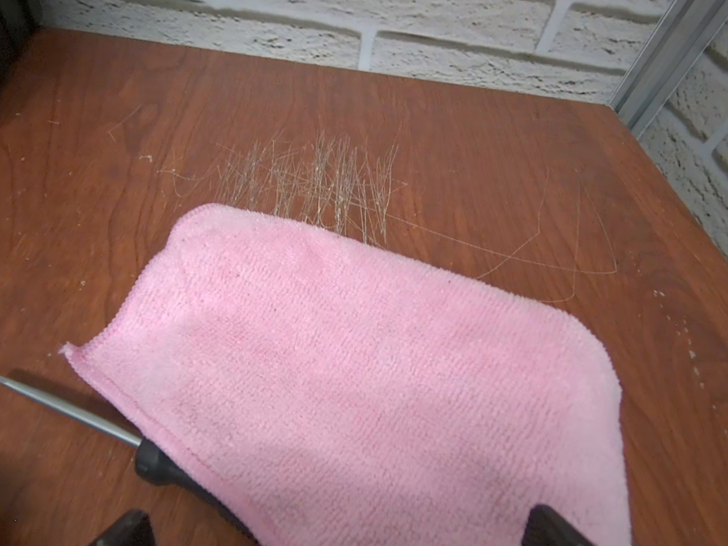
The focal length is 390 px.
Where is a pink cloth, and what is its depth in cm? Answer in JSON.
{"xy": [380, 402], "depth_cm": 14.0}
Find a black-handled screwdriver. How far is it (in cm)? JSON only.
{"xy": [155, 466], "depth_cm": 13.2}
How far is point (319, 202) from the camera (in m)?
0.241
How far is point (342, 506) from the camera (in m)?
0.119
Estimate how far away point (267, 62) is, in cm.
34.5
